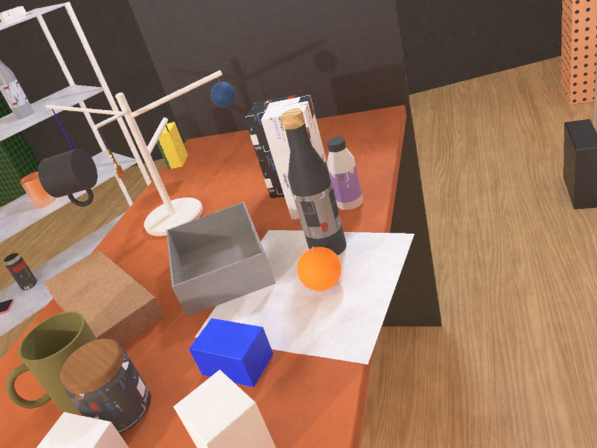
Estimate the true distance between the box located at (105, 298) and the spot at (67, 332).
10.6 centimetres

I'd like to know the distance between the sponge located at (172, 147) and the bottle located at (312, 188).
48.4 centimetres

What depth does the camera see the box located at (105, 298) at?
79.8 centimetres

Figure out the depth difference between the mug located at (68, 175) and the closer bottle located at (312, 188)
21.3 centimetres

